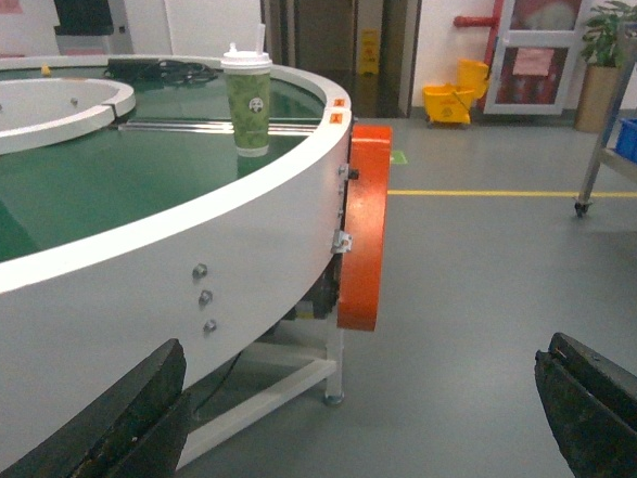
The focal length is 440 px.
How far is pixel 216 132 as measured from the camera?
98.4 cm

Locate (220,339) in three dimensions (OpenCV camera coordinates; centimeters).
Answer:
(-13.5, 14.0, 60.9)

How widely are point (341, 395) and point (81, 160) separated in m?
0.926

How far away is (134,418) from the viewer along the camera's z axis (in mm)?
79

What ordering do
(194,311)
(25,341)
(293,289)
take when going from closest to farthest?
(25,341) → (194,311) → (293,289)

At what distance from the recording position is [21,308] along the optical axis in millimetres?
412

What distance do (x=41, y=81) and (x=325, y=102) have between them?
0.868 meters

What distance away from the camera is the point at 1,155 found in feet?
2.886

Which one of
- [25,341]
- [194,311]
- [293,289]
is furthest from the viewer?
[293,289]

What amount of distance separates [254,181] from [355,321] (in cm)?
43.5

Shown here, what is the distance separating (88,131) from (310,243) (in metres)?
0.596

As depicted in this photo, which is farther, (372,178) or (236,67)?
(372,178)

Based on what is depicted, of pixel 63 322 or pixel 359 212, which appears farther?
pixel 359 212

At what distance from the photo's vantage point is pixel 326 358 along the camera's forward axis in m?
1.247

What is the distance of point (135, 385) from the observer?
0.081 metres

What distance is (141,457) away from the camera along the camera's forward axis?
0.265 ft

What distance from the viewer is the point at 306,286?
0.785m

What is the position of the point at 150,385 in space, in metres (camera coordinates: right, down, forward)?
(-0.032, 0.028, 0.083)

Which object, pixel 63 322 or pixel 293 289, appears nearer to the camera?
pixel 63 322

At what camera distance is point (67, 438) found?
0.072m

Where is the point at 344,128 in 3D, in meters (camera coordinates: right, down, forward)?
(0.052, -0.221, 0.880)

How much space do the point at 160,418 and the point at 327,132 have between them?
800mm

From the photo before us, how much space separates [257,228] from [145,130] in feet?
1.846
